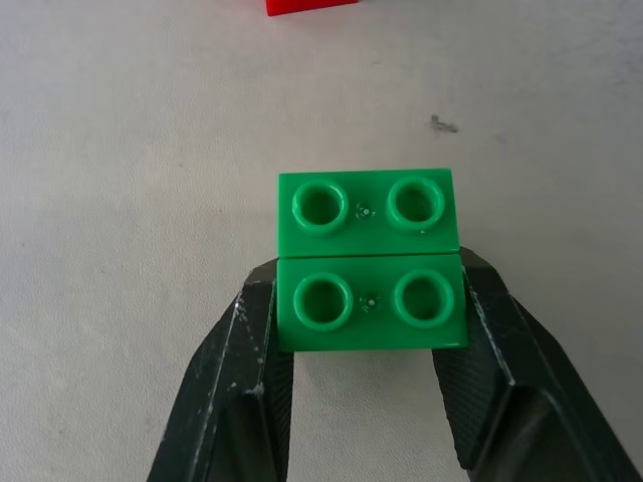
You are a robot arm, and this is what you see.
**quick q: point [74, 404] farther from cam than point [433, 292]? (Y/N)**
Y

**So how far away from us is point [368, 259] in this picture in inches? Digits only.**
2.9

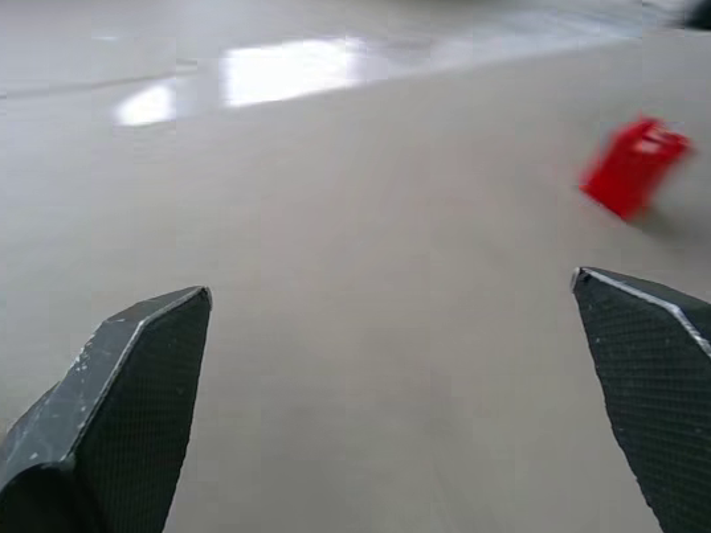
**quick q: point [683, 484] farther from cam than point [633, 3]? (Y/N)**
N

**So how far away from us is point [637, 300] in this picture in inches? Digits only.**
3.2

